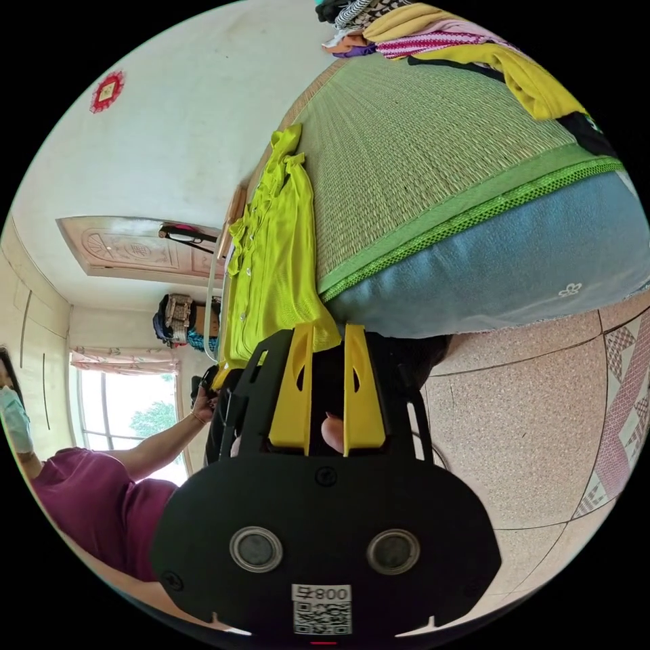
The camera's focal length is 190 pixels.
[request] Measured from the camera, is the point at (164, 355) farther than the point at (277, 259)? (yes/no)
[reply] Yes.
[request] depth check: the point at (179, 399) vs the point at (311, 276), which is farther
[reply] The point at (179, 399).
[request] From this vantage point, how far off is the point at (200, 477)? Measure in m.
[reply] About 0.040 meters.
